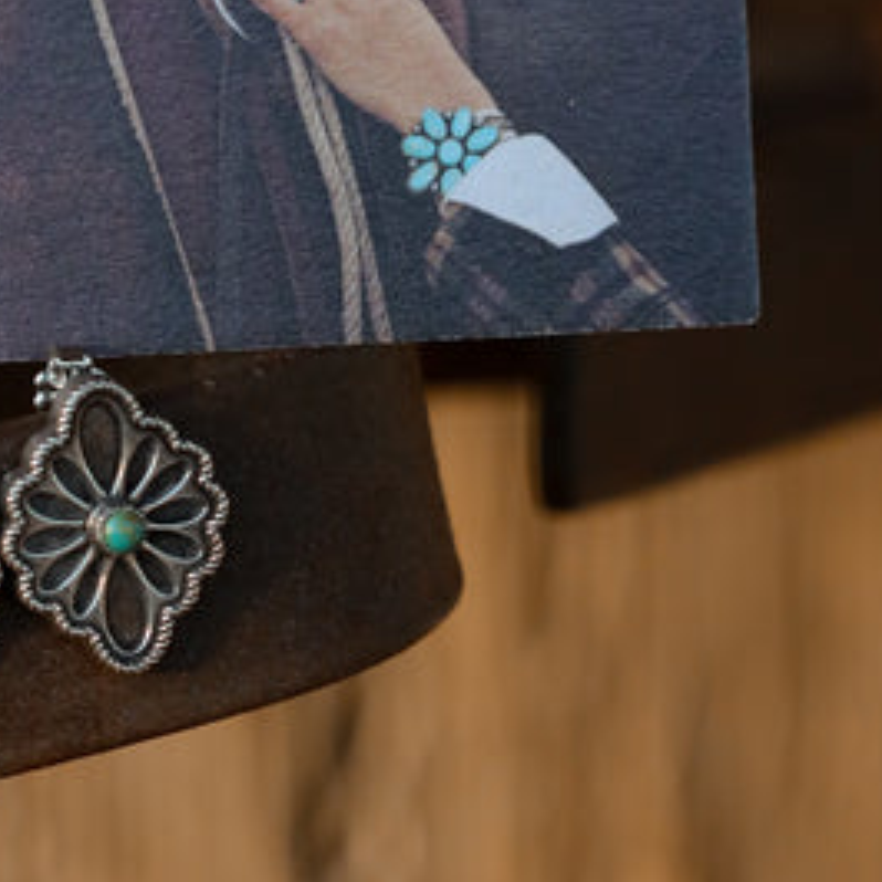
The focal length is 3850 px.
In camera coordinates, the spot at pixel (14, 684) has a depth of 10.6 inches.
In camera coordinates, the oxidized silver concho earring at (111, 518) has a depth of 10.5 inches.
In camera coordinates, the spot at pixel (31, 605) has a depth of 10.6 inches.
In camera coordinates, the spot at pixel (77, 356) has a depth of 10.7 inches.
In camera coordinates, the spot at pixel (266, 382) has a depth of 10.9 inches.
